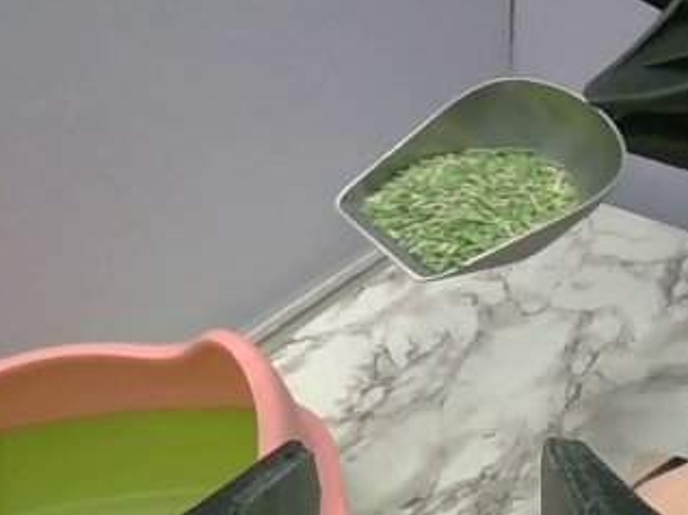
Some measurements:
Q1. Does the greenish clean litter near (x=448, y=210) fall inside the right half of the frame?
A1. yes

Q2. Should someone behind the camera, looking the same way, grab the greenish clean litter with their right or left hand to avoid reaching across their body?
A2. right

